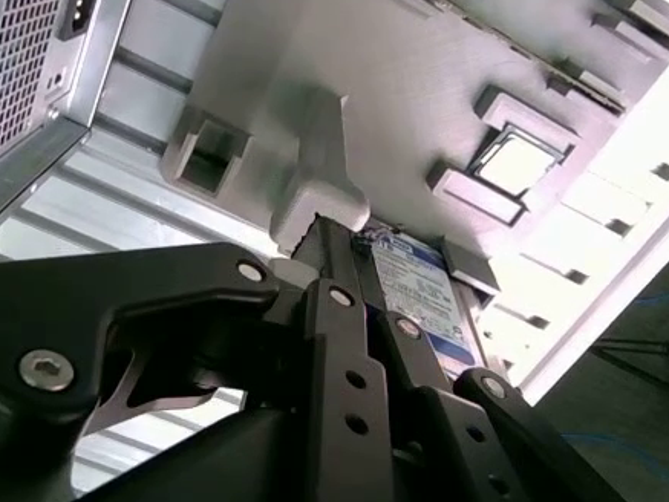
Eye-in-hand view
Question: At what distance from the camera does the surface at column 17, row 52 appear? Use metres. Round it.
Answer: about 0.23 m

Question: Going by depth from the camera, is the surface at column 355, row 219 the nearer one relative to the surface at column 212, row 2?
Answer: yes

Question: Can you measure the surface at column 418, row 291 to the surface at column 95, row 270? Use metres. Round it.
Answer: about 0.24 m

Question: Could you estimate how far the surface at column 196, row 418 is from the camera? Use metres. Round it.
Answer: about 0.45 m

